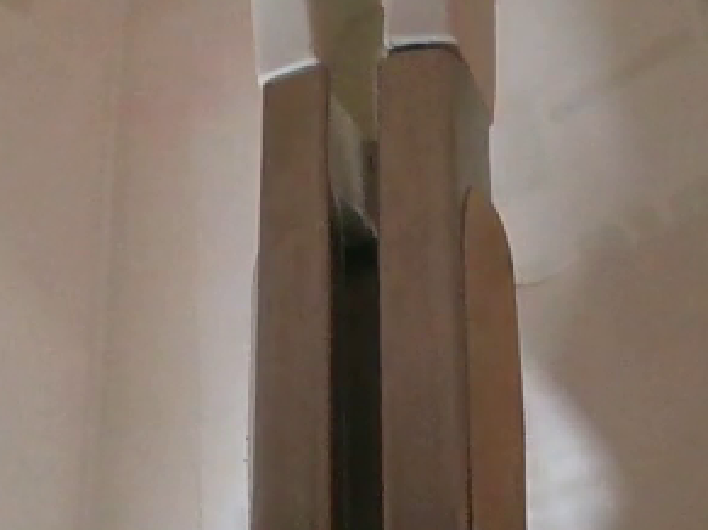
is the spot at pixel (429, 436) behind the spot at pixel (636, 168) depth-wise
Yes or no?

no

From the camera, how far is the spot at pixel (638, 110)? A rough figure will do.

0.19 m

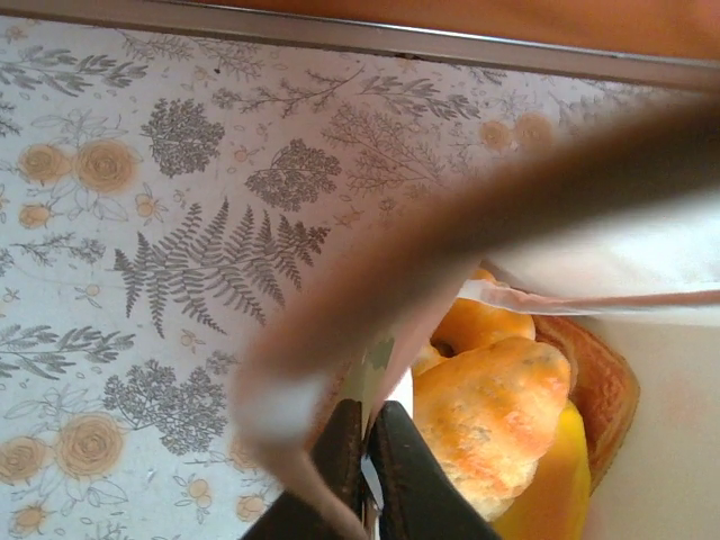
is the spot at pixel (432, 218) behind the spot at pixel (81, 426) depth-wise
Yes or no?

yes

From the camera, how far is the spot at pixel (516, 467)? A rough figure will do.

0.16 m

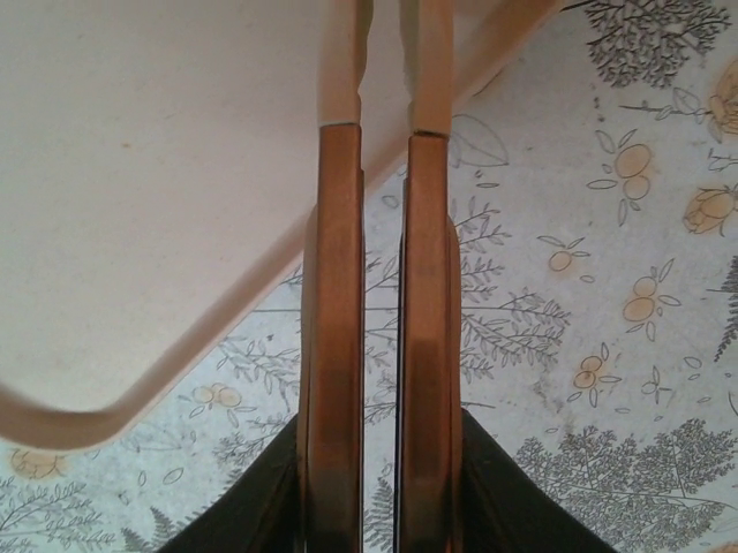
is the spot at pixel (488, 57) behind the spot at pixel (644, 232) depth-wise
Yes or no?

no

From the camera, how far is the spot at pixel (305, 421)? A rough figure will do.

0.07 m

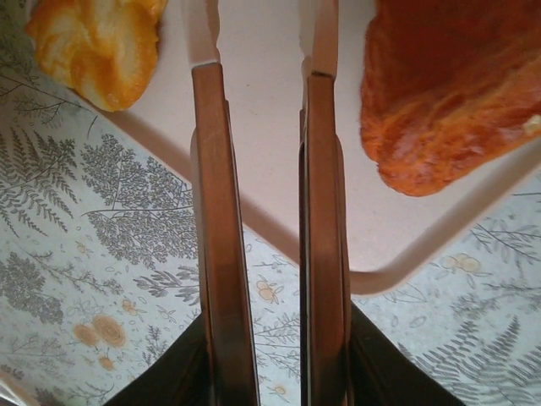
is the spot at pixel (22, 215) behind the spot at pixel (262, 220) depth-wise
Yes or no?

yes

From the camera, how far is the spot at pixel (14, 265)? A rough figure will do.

0.34 m

